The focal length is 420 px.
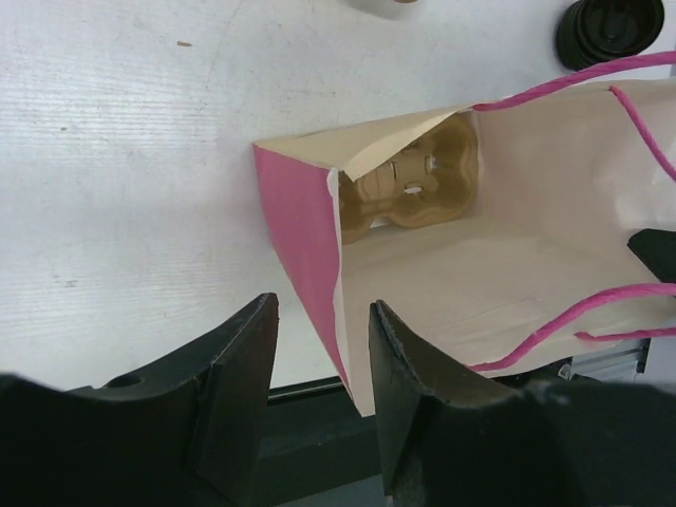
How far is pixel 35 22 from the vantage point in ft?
1.04

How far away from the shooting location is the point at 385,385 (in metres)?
0.10

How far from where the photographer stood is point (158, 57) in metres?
0.35

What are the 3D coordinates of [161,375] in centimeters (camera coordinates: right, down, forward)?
(-3.3, 2.2, 7.8)

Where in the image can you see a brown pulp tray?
(414, 183)

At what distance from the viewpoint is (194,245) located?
39.8cm

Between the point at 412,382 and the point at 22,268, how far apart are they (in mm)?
387

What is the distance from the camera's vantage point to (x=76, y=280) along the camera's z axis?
1.190 feet

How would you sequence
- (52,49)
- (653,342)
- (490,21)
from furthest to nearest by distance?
(653,342), (490,21), (52,49)

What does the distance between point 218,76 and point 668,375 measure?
2.804 ft

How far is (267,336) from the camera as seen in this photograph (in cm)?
13.4

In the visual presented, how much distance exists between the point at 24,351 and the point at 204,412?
380mm

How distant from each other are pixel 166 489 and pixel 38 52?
0.38 m

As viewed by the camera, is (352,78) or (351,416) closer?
(352,78)

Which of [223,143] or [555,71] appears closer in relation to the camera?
[223,143]

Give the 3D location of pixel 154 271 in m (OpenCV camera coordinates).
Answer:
(-0.170, 0.013, 0.388)

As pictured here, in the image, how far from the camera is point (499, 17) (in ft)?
1.60

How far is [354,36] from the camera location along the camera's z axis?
16.56 inches
